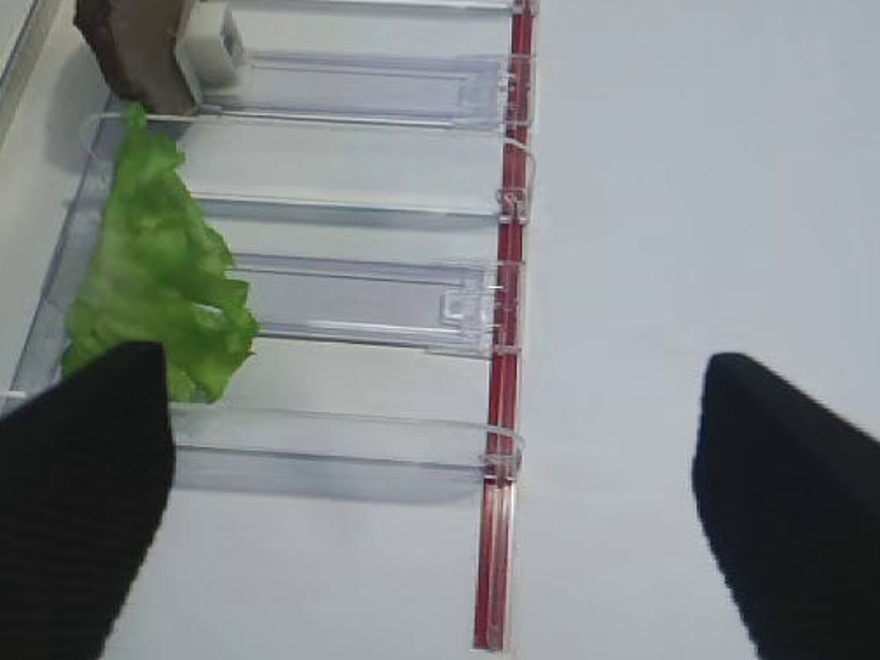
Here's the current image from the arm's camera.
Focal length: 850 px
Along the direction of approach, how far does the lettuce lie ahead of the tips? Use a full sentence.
Projected onto the approach axis, the distance from the fingertips to the lettuce comes to 146 millimeters.

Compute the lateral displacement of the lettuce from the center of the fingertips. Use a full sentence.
In the left-right direction, the lettuce is displaced from the claw by 93 millimeters left.

